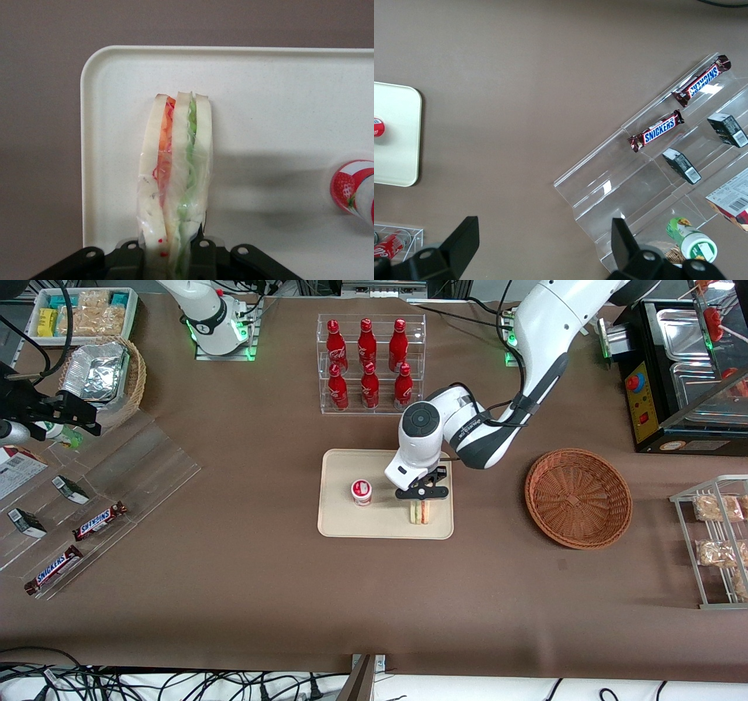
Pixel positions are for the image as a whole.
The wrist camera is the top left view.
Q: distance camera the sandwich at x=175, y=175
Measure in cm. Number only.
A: 12.8
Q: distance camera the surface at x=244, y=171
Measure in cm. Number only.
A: 21.1
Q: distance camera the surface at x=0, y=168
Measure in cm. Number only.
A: 23.7
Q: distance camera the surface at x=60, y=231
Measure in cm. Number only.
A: 23.9
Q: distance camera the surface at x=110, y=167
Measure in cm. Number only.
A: 22.3
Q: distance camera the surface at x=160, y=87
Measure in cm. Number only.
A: 21.0
